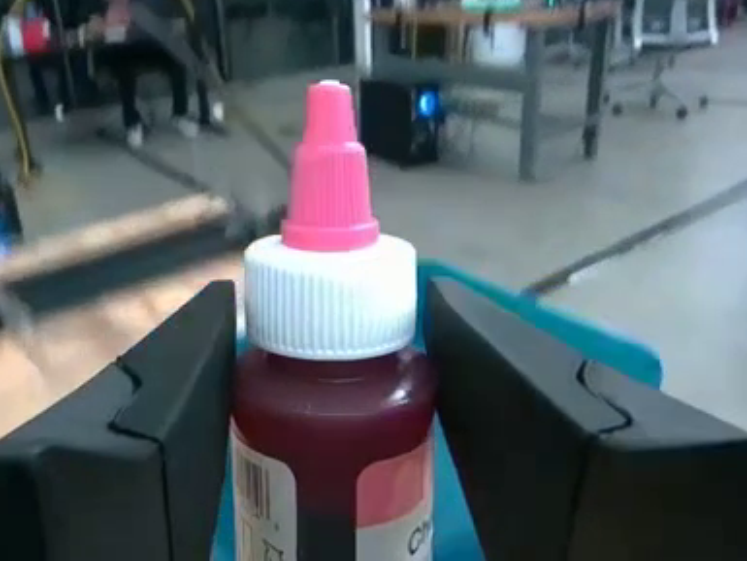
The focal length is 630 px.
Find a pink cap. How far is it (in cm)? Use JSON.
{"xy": [328, 224], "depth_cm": 9.3}
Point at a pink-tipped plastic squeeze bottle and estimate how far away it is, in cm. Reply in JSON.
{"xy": [332, 447], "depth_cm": 8.7}
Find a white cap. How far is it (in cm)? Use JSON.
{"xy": [328, 299], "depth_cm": 8.8}
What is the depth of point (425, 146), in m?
3.556
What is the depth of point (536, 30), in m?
3.025
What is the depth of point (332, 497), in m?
0.089
